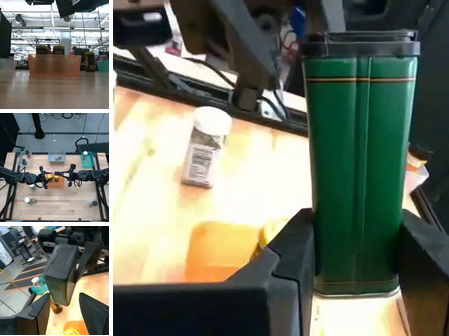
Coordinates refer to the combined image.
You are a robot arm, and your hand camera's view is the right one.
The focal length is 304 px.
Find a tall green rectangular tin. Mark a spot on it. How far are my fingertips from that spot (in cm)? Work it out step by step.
Where the fingertips would meet: pixel (355, 221), depth: about 10.9 cm
Tall green rectangular tin: pixel (363, 159), depth: about 8.5 cm
Forward = object depth - fingertip depth = 8.5 - 10.9 = -2.4 cm
Right of the fingertips: about 0.0 cm
Down from the fingertips: about -2.1 cm
Distance = sqrt(forward^2 + right^2 + down^2) = sqrt((-2.4)^2 + 0.0^2 + (-2.1)^2) = 3.2 cm
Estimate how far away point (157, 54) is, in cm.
64.3
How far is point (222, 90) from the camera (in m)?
0.611
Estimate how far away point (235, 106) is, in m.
0.585
